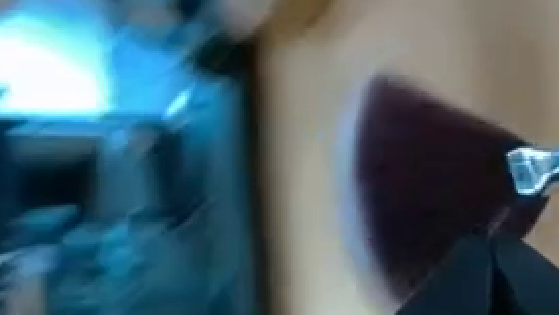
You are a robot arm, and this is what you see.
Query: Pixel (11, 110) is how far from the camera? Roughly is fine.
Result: Approximately 3.49 metres
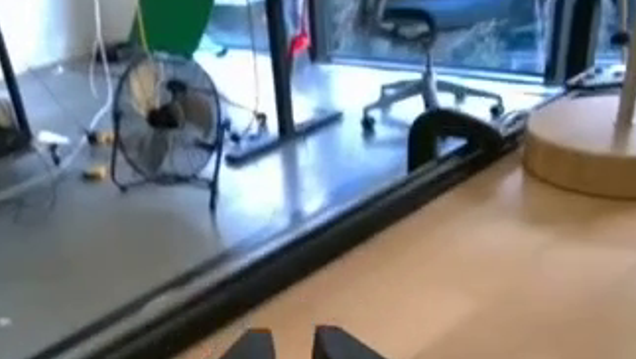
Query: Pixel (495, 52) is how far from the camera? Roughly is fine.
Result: Approximately 3.68 metres
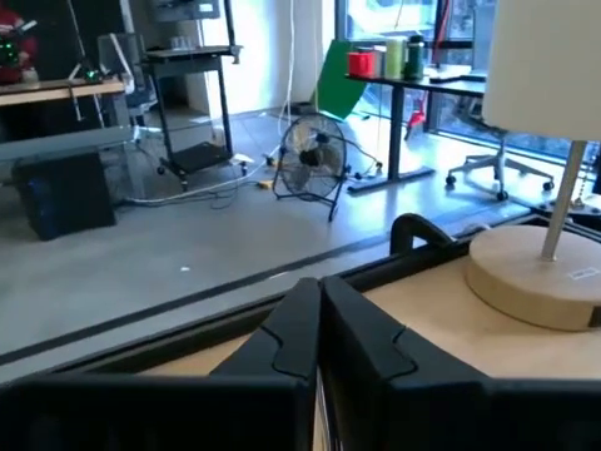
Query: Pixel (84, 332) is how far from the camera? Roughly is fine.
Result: Approximately 1.79 metres
